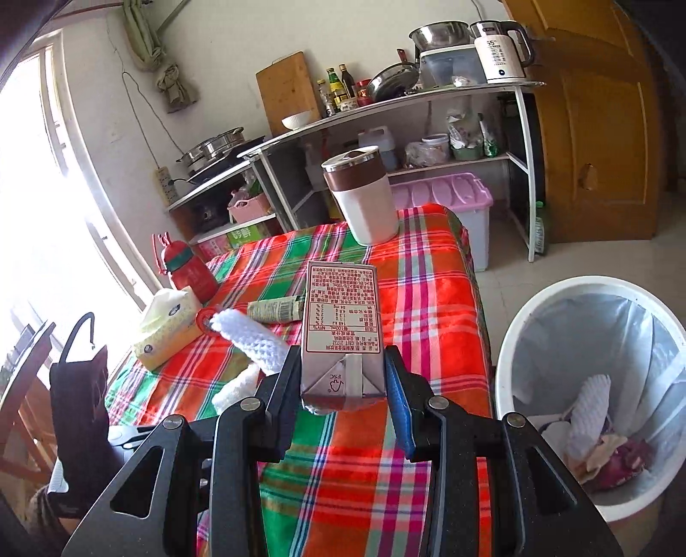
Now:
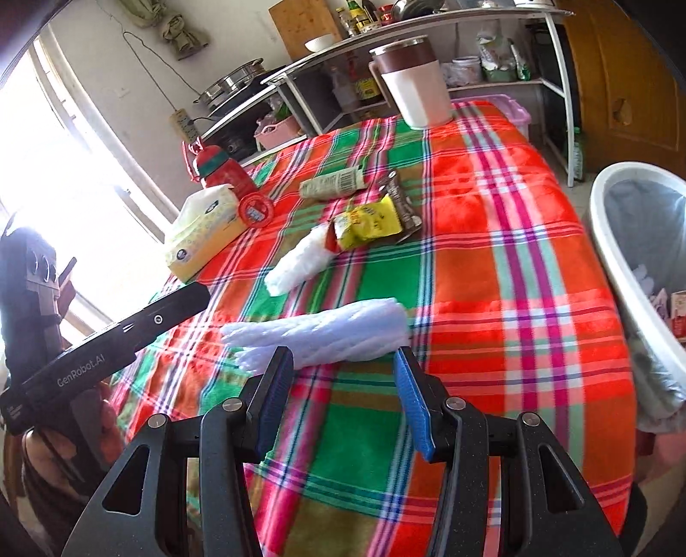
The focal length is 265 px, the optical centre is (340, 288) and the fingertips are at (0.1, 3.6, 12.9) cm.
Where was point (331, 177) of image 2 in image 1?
[273, 304]
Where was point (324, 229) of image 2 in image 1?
[257, 369]
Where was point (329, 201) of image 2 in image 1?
[271, 325]
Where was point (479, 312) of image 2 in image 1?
[363, 457]
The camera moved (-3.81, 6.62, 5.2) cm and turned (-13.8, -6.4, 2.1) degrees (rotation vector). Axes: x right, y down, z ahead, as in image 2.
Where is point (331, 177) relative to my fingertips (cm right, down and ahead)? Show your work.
Match in image 1: (273, 304)
Lens distortion: too large to triangulate
Depth by eye ≈ 27.5 cm
Right of the camera ≈ -1.0 cm
Down from the camera ≈ -12.3 cm
From the fingertips = (right, down, depth) - fingertips = (-1.0, -12.3, 27.5) - (0.1, 3.6, 12.9) = (-1.1, -15.9, 14.6) cm
Between the fingers? no
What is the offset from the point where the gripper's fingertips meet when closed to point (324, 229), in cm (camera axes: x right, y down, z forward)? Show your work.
Match in image 1: (257, 369)
Lens distortion: too large to triangulate
Depth by eye ≈ 20.6 cm
Right of the camera = (x - centre x) * depth / focal length = (324 - 340) * 20.6 / 265 = -1.2 cm
Down from the camera = (y - centre y) * depth / focal length = (229 - 288) * 20.6 / 265 = -4.6 cm
From the fingertips = (right, down, depth) - fingertips = (-1.2, -4.6, 20.6) - (0.1, 3.6, 12.9) = (-1.3, -8.2, 7.7) cm
Between the fingers? no
